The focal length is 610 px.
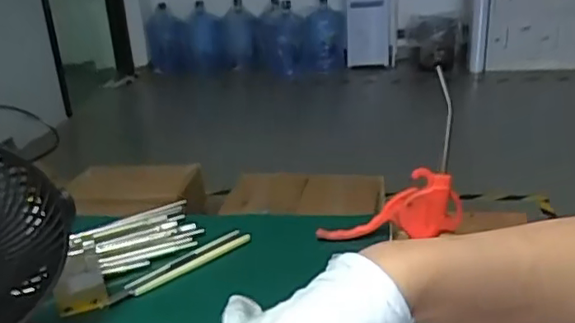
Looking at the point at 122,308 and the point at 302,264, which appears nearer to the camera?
the point at 122,308

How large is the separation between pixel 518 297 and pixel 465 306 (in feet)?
0.095

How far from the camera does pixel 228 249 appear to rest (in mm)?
582

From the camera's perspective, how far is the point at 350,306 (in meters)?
0.283

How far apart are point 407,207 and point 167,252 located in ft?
0.755

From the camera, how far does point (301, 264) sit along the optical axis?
57.8cm

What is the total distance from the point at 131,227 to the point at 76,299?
135 millimetres

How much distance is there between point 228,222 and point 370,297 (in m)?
0.335

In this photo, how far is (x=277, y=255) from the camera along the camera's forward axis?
1.912ft

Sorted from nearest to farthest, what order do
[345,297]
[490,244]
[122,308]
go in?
1. [345,297]
2. [490,244]
3. [122,308]

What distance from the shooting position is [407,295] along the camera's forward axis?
293 mm

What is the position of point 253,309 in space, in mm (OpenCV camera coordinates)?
(-19, 82, 332)

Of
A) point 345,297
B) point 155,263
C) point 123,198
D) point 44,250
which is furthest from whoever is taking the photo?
point 123,198

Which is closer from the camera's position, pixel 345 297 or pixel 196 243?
pixel 345 297

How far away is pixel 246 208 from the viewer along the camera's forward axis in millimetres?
1684

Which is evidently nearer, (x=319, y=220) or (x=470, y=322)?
(x=470, y=322)

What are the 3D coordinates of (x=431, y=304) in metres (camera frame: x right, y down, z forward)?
(0.072, 0.072, 0.305)

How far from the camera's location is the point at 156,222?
0.631 metres

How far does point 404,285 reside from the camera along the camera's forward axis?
0.293 metres

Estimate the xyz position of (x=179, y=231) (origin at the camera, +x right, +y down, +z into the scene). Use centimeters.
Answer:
(-11.0, 7.2, 61.1)

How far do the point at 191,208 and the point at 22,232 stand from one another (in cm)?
125.9

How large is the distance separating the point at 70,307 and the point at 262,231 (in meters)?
0.192

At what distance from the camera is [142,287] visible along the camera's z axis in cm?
52.4
